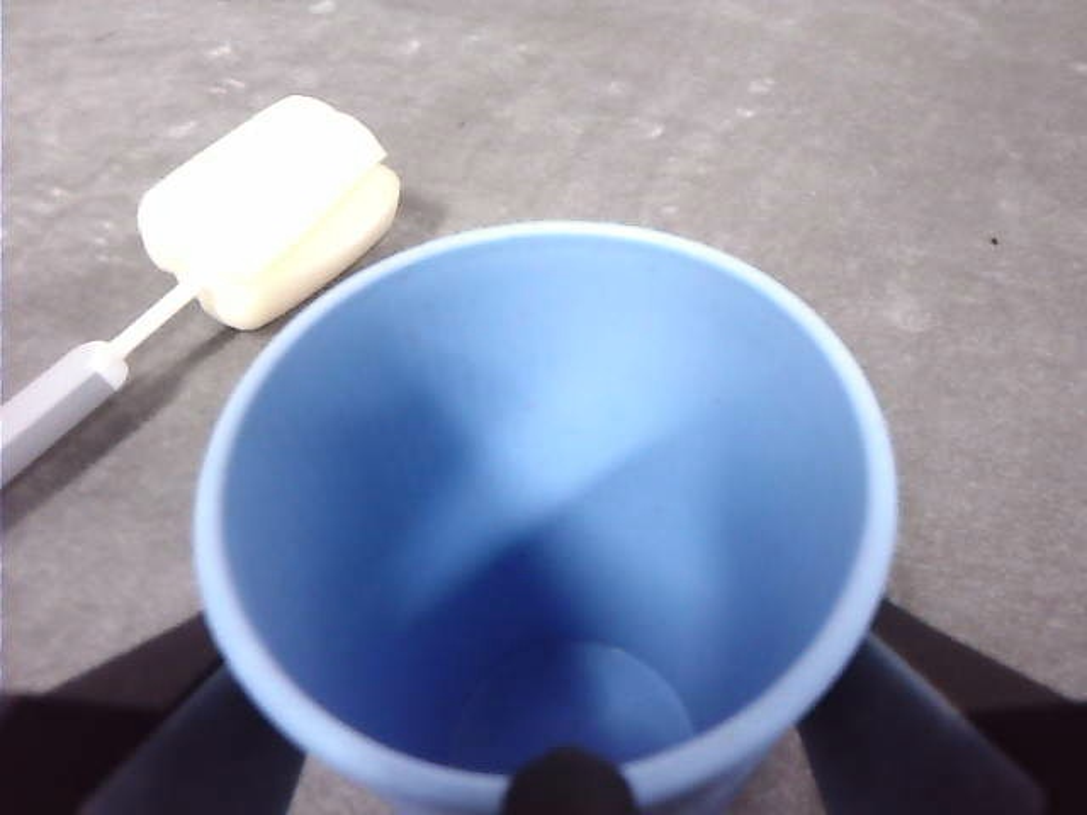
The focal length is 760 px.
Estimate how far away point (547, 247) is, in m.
0.107
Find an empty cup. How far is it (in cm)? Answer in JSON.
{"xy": [544, 508], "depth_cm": 14.0}
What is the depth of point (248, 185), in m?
0.236
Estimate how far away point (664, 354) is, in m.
0.114
